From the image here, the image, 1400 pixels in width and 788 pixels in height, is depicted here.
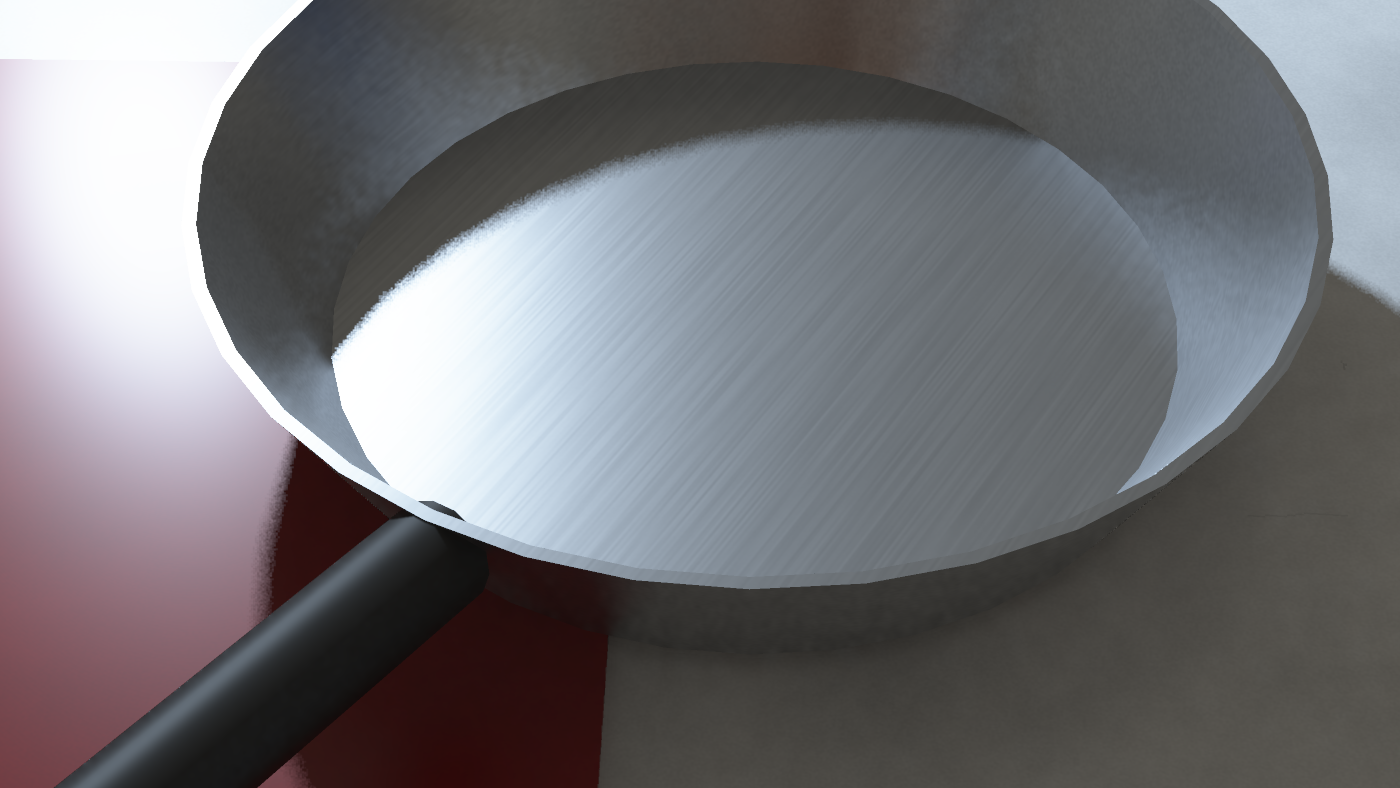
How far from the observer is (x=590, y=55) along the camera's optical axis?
0.672 metres

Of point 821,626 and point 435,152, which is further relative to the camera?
point 435,152

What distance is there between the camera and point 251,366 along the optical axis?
0.543 metres

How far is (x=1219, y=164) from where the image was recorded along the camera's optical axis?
24.16 inches

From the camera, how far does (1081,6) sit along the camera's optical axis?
0.649 m

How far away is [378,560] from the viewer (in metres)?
0.499

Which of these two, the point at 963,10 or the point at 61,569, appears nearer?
the point at 61,569

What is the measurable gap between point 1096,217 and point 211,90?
0.714ft

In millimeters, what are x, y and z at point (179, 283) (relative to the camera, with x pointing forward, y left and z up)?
(627, 118, 25)

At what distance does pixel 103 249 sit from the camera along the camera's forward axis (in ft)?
2.085

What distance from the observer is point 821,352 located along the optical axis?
0.603m

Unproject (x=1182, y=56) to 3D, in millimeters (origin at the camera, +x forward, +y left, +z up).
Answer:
(629, -109, 77)

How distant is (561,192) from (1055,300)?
4.62 inches

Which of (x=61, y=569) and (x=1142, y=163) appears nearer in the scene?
(x=61, y=569)

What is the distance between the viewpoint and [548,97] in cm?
67.0

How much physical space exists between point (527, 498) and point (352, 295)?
7.6 cm

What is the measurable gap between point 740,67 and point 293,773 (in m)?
0.233

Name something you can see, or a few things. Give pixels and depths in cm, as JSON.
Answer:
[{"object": "pan", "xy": [725, 315], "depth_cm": 61.2}]
